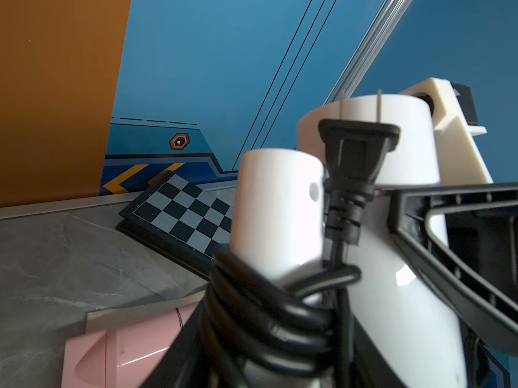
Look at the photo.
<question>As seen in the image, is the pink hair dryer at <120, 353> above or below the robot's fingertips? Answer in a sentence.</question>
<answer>In the image, the pink hair dryer at <120, 353> is below the robot's fingertips.</answer>
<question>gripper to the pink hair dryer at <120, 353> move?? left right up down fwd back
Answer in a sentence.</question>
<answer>The fingertips need to go 0.168 metres to the left, 0.207 metres down and 0.092 metres forward.</answer>
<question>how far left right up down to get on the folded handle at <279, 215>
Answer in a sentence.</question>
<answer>Shift 0.002 metres to the right and 0.042 metres up.</answer>
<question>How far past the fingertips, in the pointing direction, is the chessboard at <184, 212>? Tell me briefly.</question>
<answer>About 0.337 metres along the axis.</answer>
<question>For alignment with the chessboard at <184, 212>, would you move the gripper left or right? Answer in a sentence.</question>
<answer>I'd say left.</answer>
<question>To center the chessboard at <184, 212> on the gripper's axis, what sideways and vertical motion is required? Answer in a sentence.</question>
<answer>In the tool frame, pointing the fingers straight at the chessboard at <184, 212> calls for a shift of 0.177 metres to the left and 0.212 metres down.</answer>
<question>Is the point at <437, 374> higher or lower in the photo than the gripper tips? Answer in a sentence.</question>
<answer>In the photo, the point at <437, 374> appears lower than the gripper tips.</answer>
